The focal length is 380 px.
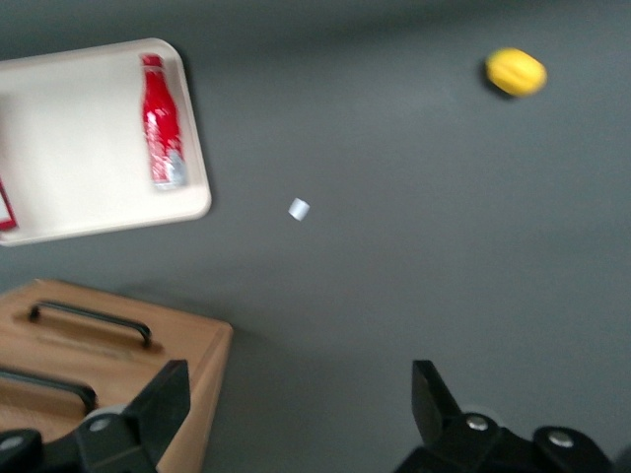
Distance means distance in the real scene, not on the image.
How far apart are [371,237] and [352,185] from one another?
0.092 metres

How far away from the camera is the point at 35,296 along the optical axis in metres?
0.576

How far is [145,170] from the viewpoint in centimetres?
60.1

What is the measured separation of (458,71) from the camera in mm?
574

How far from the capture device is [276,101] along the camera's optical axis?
1.907ft

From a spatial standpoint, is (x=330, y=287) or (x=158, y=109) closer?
(x=158, y=109)

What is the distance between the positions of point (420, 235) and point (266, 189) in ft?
0.864

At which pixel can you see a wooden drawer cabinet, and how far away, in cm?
[89, 364], 45.8 cm

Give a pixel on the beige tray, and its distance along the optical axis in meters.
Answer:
[68,148], 0.591 meters

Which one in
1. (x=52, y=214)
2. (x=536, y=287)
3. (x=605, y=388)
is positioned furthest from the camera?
(x=605, y=388)

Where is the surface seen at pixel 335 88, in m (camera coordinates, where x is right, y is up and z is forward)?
(0.024, 0.227, 0.577)

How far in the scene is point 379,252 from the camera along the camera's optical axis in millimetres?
637

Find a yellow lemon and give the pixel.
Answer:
[516,72]

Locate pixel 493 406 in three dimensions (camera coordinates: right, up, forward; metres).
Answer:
(0.326, -0.319, 0.709)

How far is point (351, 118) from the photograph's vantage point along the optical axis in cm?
58.7

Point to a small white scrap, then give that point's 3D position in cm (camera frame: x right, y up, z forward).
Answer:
[298,208], at (-3.5, 4.7, 61.8)

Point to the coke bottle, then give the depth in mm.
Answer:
(161, 120), 559 mm

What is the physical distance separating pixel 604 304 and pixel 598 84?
374 mm

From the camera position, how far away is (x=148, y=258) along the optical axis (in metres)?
0.635

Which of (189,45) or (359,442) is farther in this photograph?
(359,442)

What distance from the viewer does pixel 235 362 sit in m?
0.681

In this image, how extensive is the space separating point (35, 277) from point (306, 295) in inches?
18.13
